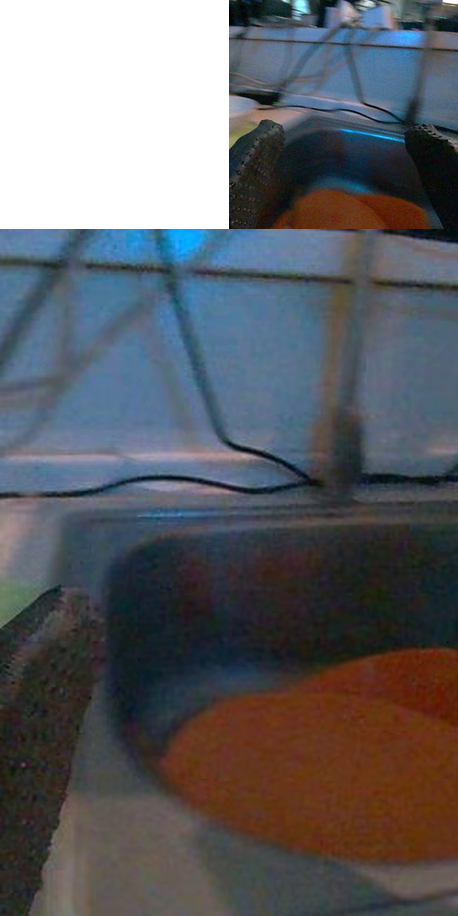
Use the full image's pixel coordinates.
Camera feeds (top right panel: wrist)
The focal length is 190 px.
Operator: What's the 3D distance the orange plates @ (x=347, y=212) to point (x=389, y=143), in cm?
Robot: 17.6
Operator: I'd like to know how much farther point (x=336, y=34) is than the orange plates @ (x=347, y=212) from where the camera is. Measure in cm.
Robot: 13.3
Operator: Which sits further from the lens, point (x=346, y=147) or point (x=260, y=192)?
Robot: point (x=346, y=147)
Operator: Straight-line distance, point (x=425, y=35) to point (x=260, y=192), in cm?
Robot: 44.6
